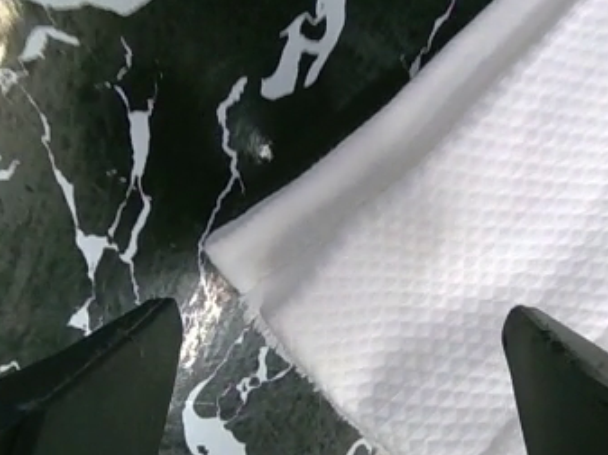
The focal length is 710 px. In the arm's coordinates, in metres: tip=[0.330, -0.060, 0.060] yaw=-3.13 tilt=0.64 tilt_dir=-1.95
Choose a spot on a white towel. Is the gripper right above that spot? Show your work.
White towel: at (598, 123)
Where the gripper would land: (310, 278)
Offset right in the image ≈ 0.077 m
Offset up in the image ≈ 0.037 m
Image right, in the arm's axes = (cos(yaw), sin(yaw)) = (cos(-3.13), sin(-3.13)) = (-1.000, -0.012)
Image up, in the arm's axes = (-sin(yaw), cos(yaw)) = (0.012, -1.000)
Move = offset right · image right + offset up · image up = 0.077 · (-1.000, -0.012) + 0.037 · (0.012, -1.000) = (-0.077, -0.038) m
Target = tip + move = (0.330, -0.060) + (-0.077, -0.038) = (0.253, -0.098) m
Length of the move = √((-0.077)² + (-0.038)²) = 0.086 m
Lined up (within 0.02 m)? 0.086 ≥ 0.02, so no
